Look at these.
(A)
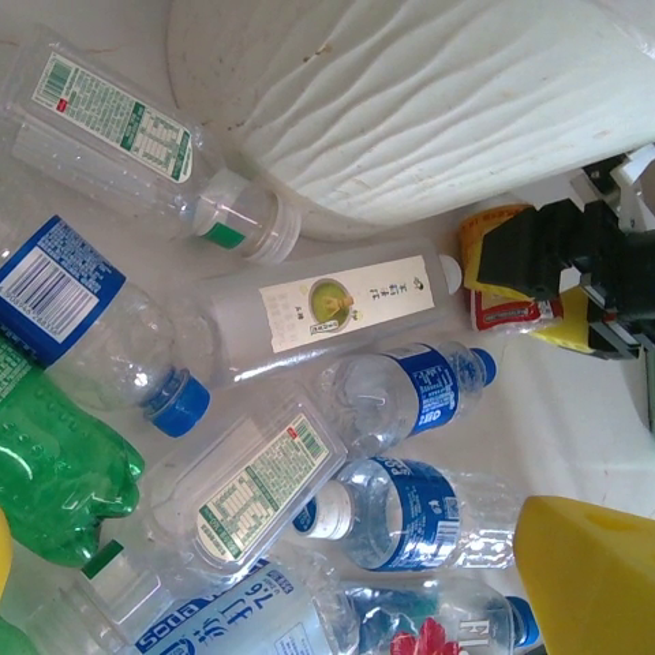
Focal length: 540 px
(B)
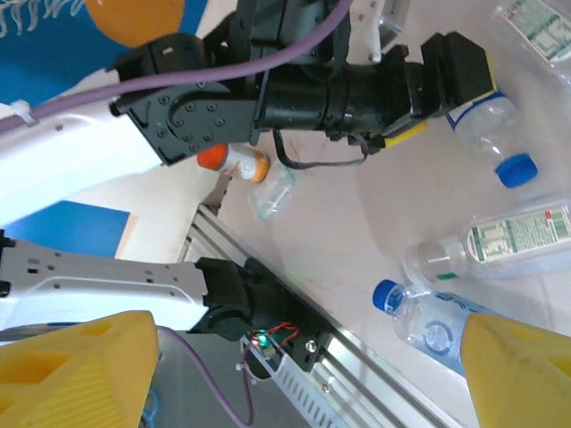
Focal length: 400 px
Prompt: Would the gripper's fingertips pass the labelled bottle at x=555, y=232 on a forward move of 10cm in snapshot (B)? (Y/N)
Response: N

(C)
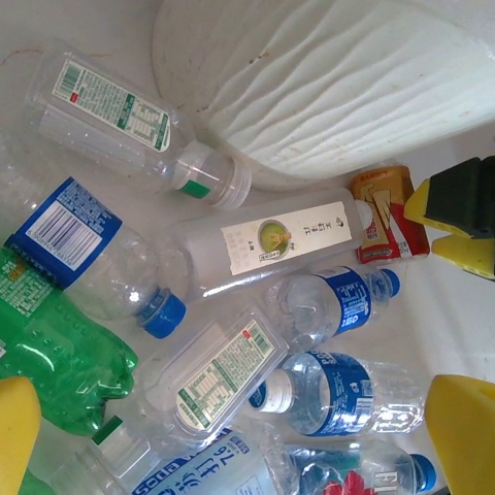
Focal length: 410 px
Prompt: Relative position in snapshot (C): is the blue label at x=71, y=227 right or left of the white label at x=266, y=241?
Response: left

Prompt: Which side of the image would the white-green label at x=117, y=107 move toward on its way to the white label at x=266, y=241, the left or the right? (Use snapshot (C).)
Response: right

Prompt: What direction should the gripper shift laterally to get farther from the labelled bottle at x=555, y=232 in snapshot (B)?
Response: left

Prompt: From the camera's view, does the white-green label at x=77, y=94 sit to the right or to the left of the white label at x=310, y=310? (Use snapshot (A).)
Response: left

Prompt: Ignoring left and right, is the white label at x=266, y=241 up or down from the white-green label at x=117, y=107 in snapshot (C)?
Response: down

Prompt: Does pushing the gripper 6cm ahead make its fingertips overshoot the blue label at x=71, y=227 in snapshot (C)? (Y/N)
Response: N

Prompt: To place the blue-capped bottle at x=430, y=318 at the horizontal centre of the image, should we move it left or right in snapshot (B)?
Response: left

